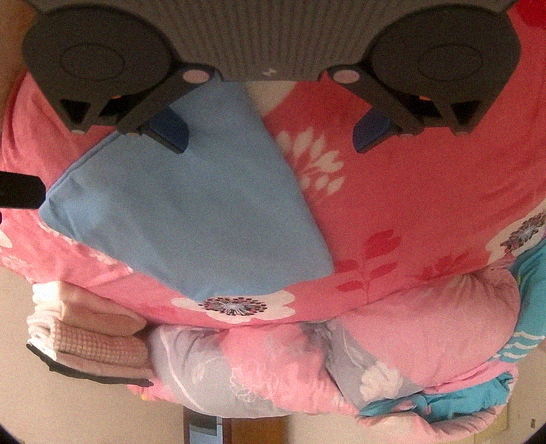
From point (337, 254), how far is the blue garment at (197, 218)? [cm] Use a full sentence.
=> The actual distance between point (337, 254) and the blue garment at (197, 218) is close to 18.2cm.
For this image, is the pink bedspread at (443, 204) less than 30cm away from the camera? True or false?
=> true
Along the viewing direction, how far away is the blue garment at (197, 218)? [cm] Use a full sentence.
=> The distance from the camera to the blue garment at (197, 218) is 20.3cm.
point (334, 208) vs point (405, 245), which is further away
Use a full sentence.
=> In terms of distance to the camera, between point (334, 208) and point (405, 245) the larger belongs to point (405, 245).
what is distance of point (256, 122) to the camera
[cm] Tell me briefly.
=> The z-distance from the camera to point (256, 122) is 14.0cm.
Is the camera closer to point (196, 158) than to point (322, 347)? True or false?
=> true
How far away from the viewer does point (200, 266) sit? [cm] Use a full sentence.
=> Seen from the camera, point (200, 266) lies at a depth of 27.3cm.
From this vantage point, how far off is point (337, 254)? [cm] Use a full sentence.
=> From where the picture was taken, point (337, 254) is about 30.5cm away.
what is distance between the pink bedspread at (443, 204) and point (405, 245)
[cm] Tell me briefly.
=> From the pink bedspread at (443, 204) to point (405, 245) it is 8.9cm.
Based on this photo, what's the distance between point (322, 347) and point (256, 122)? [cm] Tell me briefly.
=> Taking depth into account, point (322, 347) and point (256, 122) are 52.0cm apart.
